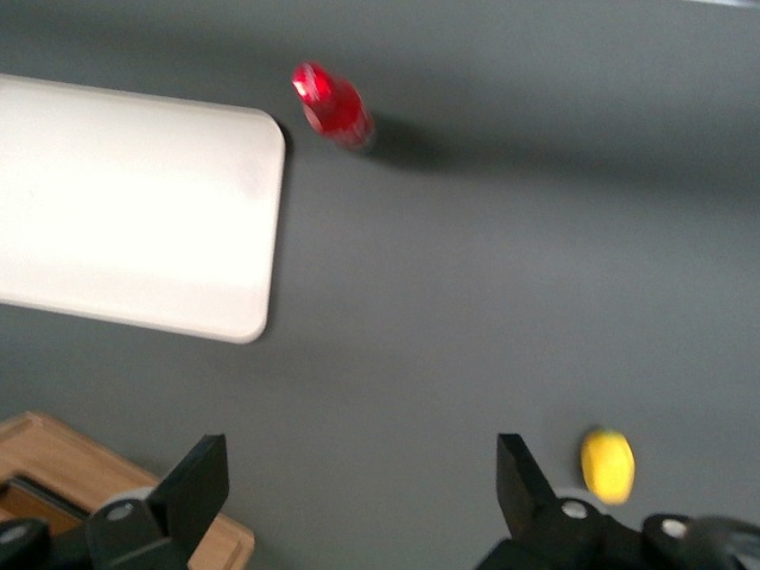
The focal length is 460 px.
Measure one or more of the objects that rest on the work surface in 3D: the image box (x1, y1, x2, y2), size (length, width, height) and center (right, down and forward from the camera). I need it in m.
1. red bottle: [292, 62, 375, 150], [0.048, 0.044, 0.187], [-0.035, -0.153, 0.425] m

